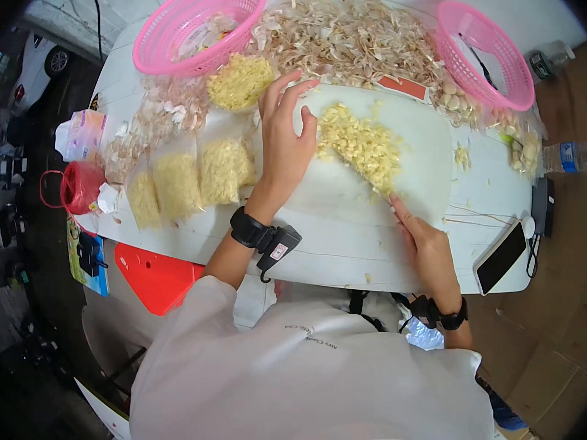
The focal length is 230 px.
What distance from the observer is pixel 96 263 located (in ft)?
2.280

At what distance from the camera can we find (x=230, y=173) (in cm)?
29.4

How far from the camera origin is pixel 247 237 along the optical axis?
0.282 metres

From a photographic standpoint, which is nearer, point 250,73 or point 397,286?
point 250,73

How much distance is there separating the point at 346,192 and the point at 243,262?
0.179 m

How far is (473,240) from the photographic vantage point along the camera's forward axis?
0.311 metres

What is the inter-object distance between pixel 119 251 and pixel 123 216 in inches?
15.64

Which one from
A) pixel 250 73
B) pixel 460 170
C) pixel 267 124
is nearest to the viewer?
pixel 267 124

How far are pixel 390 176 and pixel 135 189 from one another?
1.320 ft

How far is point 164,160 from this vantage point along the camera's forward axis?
287 mm

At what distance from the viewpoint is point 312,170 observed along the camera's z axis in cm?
32.0

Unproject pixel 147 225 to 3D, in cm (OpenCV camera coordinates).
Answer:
(-24.4, 0.9, 32.0)

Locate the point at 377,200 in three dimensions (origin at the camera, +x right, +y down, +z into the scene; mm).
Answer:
(124, -29, 314)

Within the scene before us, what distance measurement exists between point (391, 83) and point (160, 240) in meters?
0.480

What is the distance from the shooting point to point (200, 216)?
345 mm

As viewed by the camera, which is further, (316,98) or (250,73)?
(316,98)

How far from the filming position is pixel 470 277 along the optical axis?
1.031ft

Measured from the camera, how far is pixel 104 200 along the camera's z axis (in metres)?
0.331

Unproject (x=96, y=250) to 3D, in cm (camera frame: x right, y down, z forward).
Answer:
(-84.4, 12.8, 67.8)

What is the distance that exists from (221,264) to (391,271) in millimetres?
257

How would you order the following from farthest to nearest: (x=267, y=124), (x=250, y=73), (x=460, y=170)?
(x=460, y=170) → (x=250, y=73) → (x=267, y=124)

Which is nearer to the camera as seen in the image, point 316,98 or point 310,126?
point 310,126

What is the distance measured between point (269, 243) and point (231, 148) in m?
0.143
